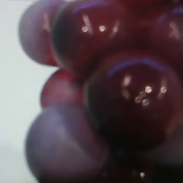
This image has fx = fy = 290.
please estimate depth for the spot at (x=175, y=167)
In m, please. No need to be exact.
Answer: 0.09 m
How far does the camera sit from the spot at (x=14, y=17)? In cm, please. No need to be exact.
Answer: 70 cm
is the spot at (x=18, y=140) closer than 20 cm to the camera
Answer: nope
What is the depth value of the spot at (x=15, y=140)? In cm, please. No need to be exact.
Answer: 40 cm
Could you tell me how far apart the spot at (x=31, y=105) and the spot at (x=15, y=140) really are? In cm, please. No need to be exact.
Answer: 7 cm
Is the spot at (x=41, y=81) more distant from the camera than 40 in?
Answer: nope
